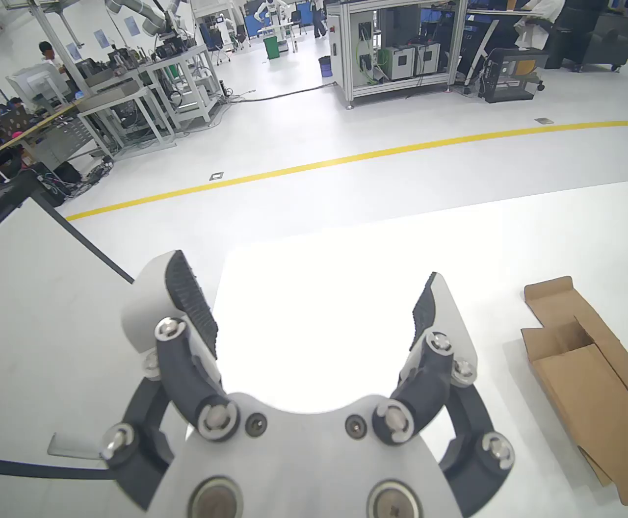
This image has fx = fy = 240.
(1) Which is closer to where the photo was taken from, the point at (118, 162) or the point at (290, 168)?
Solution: The point at (290, 168)
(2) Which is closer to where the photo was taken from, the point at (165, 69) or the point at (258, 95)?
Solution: The point at (165, 69)
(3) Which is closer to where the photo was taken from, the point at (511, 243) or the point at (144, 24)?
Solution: The point at (511, 243)
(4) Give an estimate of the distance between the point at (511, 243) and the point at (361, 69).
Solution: ~9.3 ft
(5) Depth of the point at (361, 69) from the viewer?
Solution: ~7.8 ft
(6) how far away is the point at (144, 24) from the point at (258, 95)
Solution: ~5.4 ft
